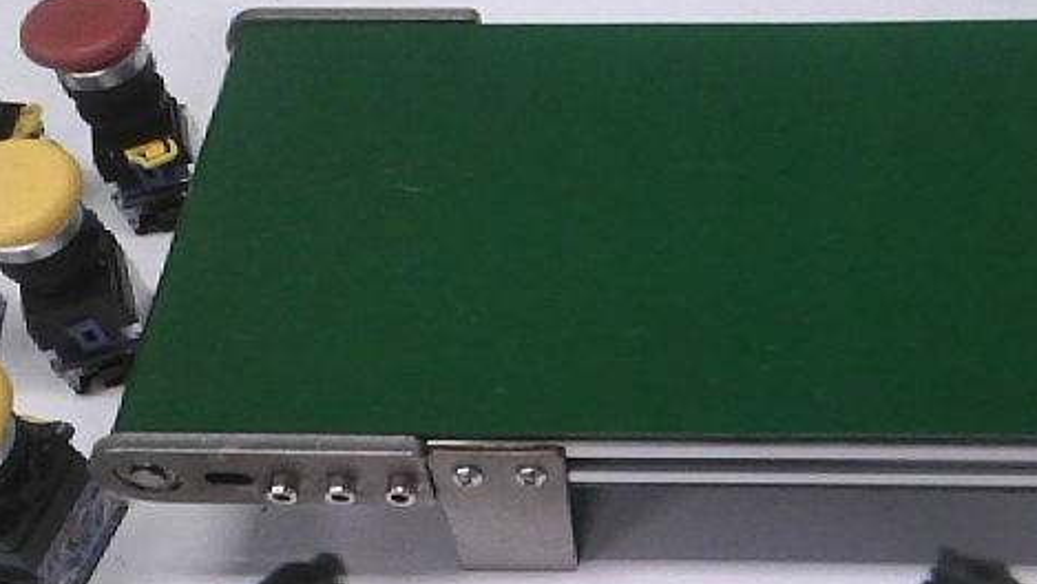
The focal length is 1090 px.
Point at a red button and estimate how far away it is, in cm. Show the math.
Pixel: (85, 27)
Opposite edges: (21, 28), (144, 28)
Size in the image = 144 - 21 = 123 px
Actual size: about 3.6 cm
Distance = focal length * actual size / size in the image = 1090 * 3.6 / 123 = 31.9 cm
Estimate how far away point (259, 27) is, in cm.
34.5
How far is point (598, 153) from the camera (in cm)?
31.6
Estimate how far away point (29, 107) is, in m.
0.376
